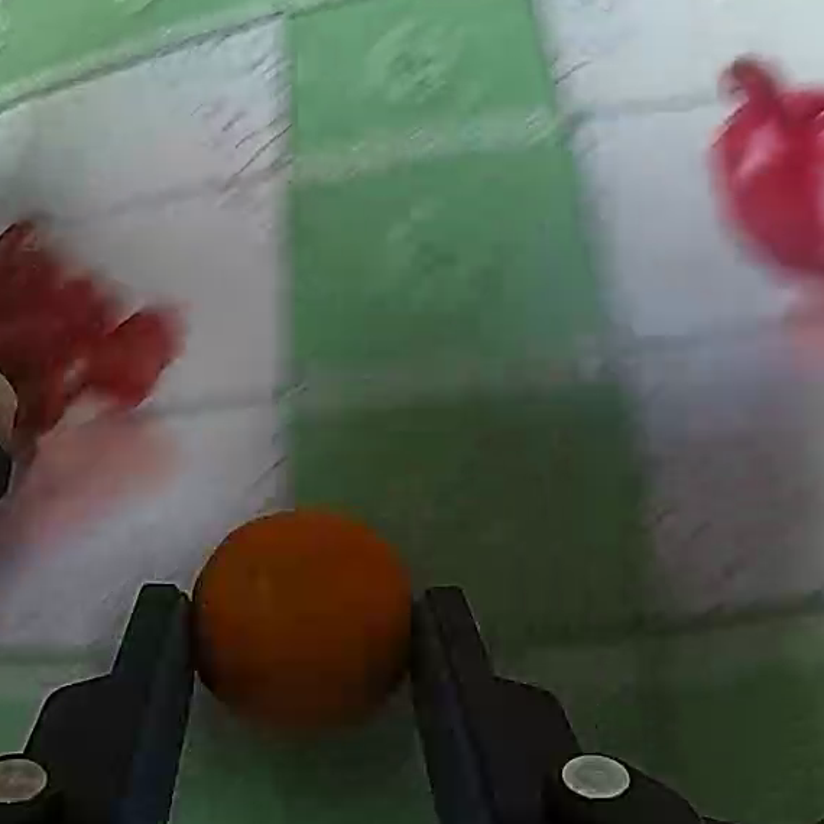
### I'm wondering whether the orange fruit @ (299, 603) is less wide than 6 centimeters.
Yes.

### Please tell me the depth of the orange fruit @ (299, 603) as seen from the camera. Answer in cm. Tell me briefly.
The depth is 10.9 centimeters.

